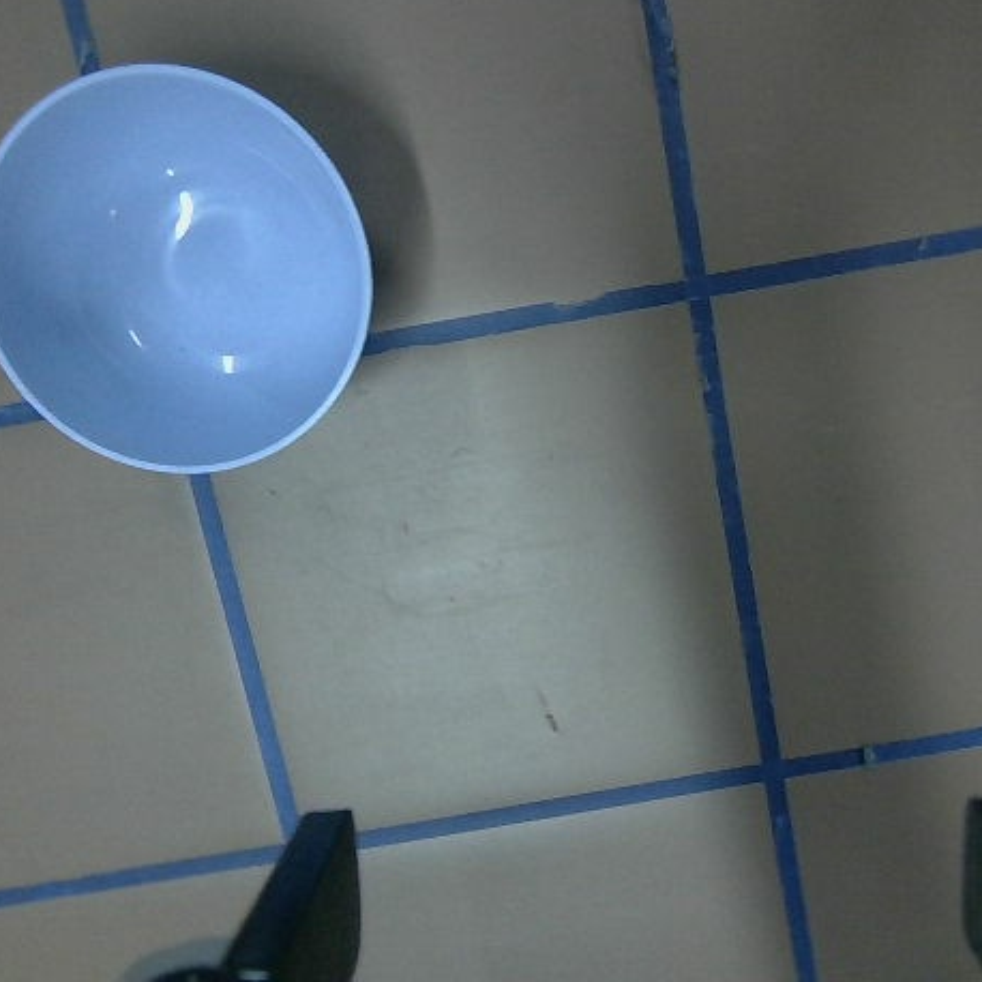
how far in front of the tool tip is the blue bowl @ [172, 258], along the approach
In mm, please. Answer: 277 mm
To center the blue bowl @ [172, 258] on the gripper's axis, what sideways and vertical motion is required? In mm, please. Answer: Left by 187 mm and up by 118 mm
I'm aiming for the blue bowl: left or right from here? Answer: Left
